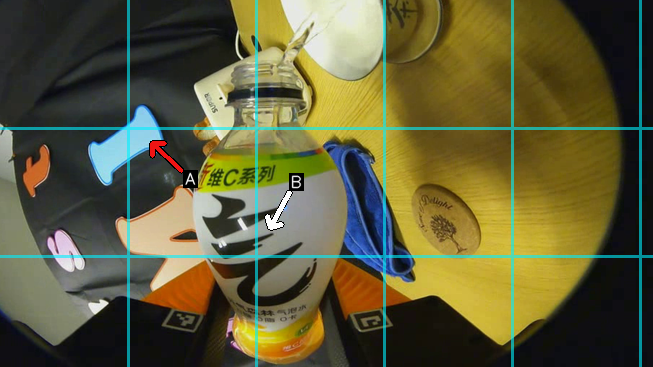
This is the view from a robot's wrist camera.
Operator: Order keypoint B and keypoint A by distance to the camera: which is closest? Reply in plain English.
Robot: Looking at keypoint B and keypoint A, what sits nearer the lens is keypoint B.
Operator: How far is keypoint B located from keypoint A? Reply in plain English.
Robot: The 3D distance between keypoint B and keypoint A comes to 27.3 inches.
